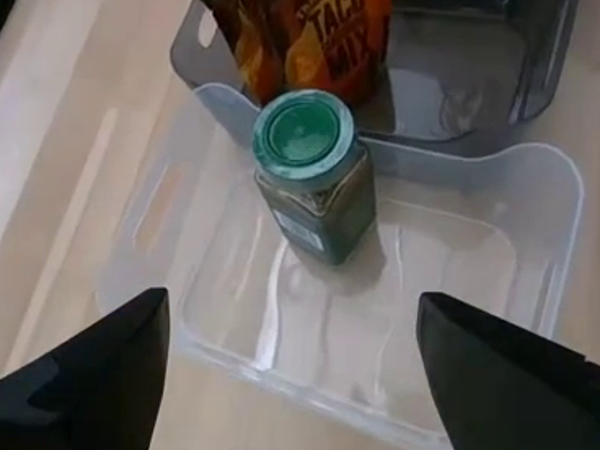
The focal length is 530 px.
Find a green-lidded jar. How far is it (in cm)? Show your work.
Position in the image: (313, 176)
Edge pixels: (266, 200), (367, 153)
Span in the image = sqrt((367 - 266)^2 + (200 - 153)^2) = 111 px
Real span: about 5.0 cm
Distance from the camera = focal length * real span / span in the image = 530 * 5.0 / 111 = 23.9 cm
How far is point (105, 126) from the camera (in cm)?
40.6
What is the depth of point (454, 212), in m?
0.30
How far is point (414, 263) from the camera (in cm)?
30.0
